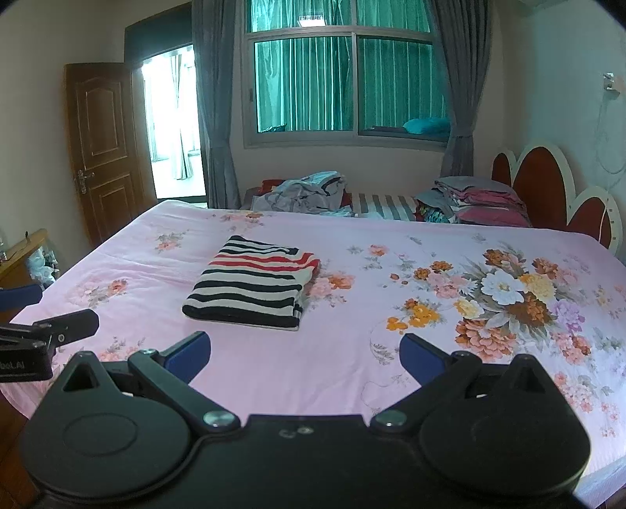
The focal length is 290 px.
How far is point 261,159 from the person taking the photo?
2228 millimetres

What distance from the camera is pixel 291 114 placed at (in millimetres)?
2199

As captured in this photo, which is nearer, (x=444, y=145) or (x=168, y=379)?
(x=168, y=379)

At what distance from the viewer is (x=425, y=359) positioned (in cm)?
10.7

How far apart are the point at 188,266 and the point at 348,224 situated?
49.9cm

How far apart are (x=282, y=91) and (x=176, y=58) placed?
2.342 meters

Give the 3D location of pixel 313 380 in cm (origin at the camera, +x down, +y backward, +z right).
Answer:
(16.6, -40.7, 0.9)

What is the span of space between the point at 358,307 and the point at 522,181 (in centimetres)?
174.6

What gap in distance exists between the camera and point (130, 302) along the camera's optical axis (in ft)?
1.828

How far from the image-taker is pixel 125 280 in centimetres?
62.4

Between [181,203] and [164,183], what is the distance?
3.245 m

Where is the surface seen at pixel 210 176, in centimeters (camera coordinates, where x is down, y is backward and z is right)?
(-74.6, -220.3, -79.2)

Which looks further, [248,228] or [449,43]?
[449,43]

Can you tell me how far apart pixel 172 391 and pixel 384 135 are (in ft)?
7.816

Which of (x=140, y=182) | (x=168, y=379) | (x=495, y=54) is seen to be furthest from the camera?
(x=140, y=182)

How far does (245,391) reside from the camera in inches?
15.19

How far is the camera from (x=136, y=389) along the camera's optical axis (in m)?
0.075

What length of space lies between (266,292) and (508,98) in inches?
94.40

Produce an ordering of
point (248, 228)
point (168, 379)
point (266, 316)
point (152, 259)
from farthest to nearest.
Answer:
point (248, 228), point (152, 259), point (266, 316), point (168, 379)

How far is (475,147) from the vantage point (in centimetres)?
190.1

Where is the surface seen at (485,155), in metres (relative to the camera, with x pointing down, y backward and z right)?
(-0.911, -1.905, 1.441)

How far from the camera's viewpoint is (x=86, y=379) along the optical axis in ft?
0.222

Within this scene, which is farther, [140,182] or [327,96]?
[140,182]
